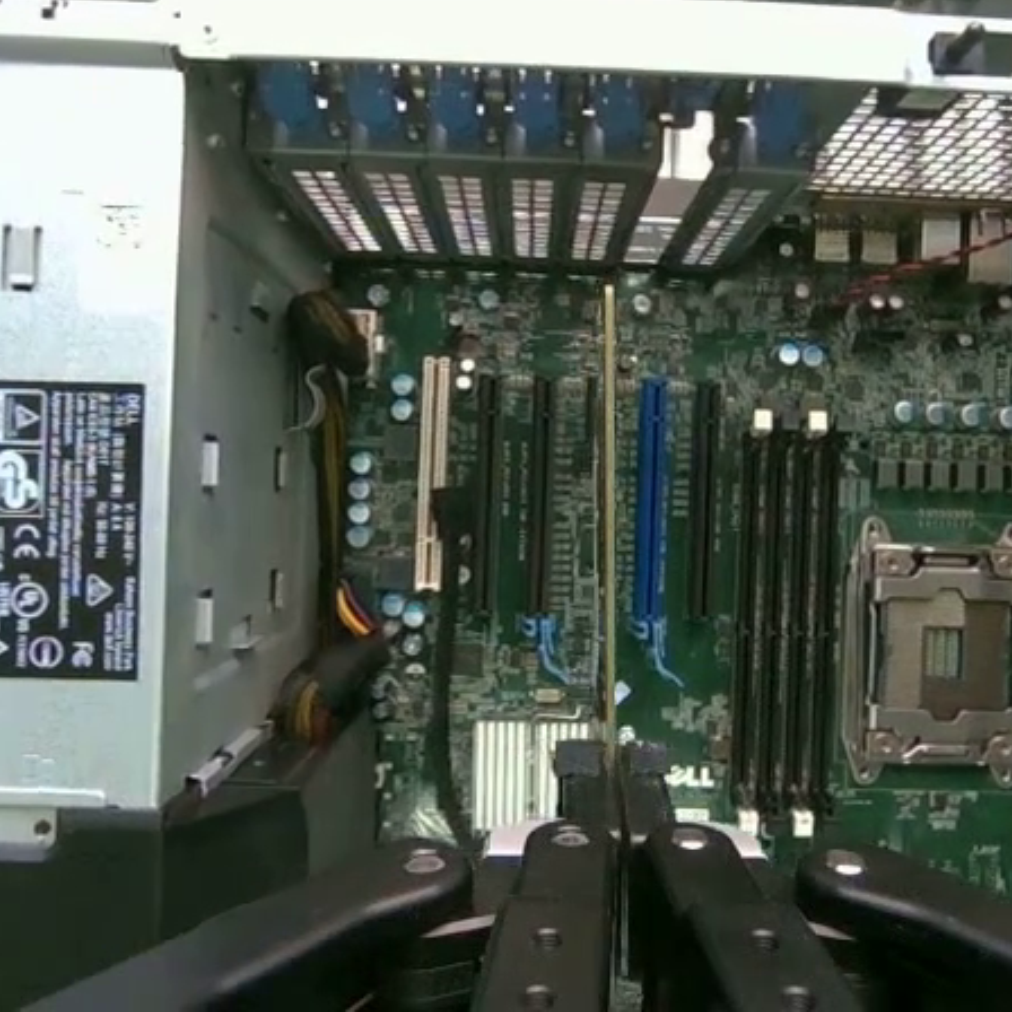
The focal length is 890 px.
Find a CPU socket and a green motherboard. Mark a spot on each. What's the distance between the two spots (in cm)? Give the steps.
CPU socket: pixel (940, 622), depth ~ 34.2 cm
Green motherboard: pixel (845, 493), depth ~ 34.5 cm
Offset in the image plane ~ 6.1 cm
Depth offset = 34.5 - 34.2 = 0.3 cm
Distance = sqrt(offset in the image plane**2 + depth offset**2) = sqrt(6.1**2 + 0.3**2) = 6.1 cm
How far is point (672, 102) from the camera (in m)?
0.23
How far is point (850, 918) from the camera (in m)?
0.09
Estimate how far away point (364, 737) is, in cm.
30.0
